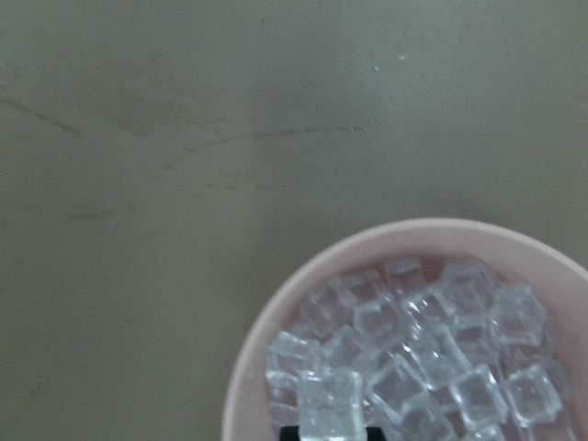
(1) what's the real distance the spot at <76, 222> to the spot at <549, 306>
[meters]
Solution: 0.308 meters
(2) How far into the scene is the spot at <181, 23>, counting from the camera in meters?
Solution: 0.336 meters
(3) please estimate depth for the spot at <80, 243>
[meters]
Solution: 0.307 meters
(4) please estimate depth for the spot at <124, 38>
[meters]
Solution: 0.336 meters
